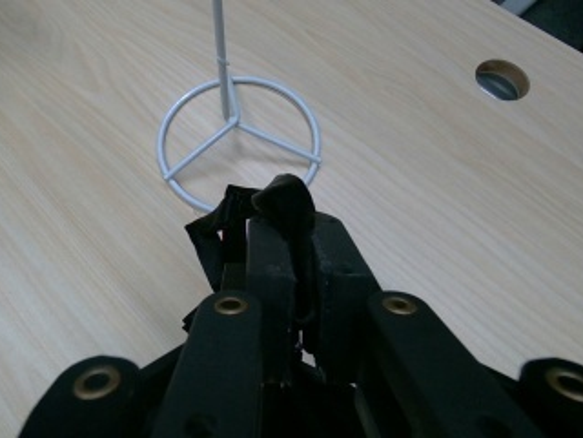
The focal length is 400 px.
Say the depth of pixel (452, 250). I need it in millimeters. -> 311 mm
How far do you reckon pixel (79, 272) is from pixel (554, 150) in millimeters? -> 398 mm
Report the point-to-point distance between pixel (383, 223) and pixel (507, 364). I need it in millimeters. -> 127 mm
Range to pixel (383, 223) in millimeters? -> 315 mm
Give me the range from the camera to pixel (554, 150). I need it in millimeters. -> 356 mm
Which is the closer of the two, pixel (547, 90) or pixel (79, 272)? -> pixel (79, 272)
